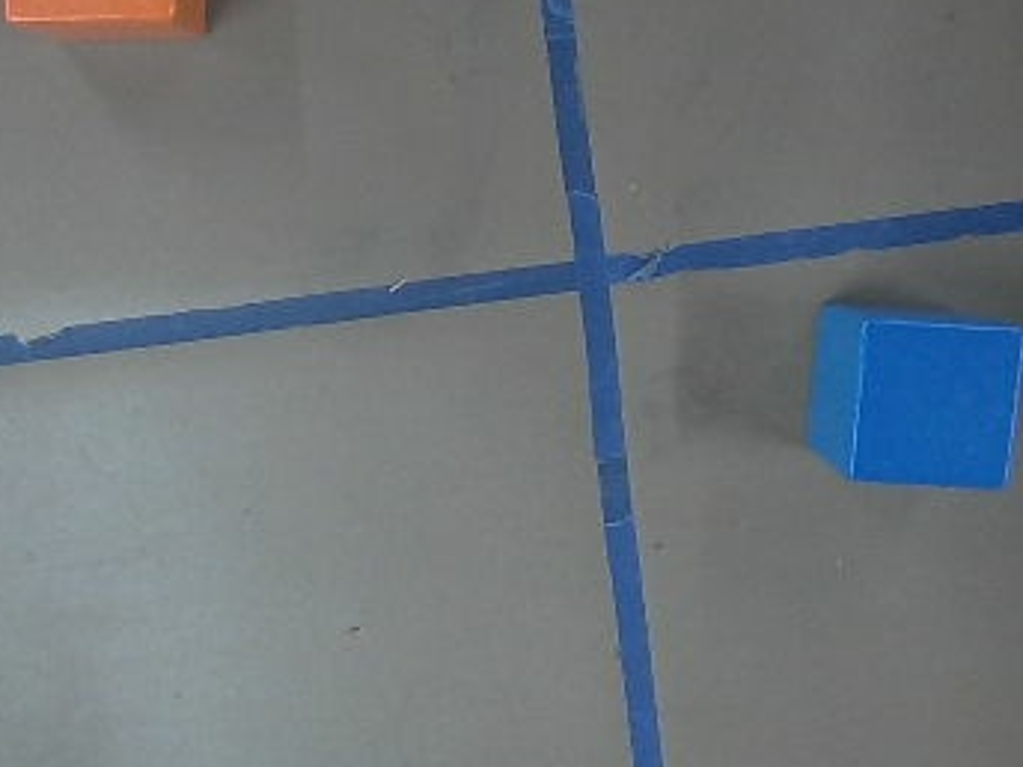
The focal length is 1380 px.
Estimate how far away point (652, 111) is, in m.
0.442
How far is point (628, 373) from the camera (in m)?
0.453
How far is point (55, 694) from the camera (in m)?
0.467
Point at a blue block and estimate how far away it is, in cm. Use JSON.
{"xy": [914, 393], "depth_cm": 40.3}
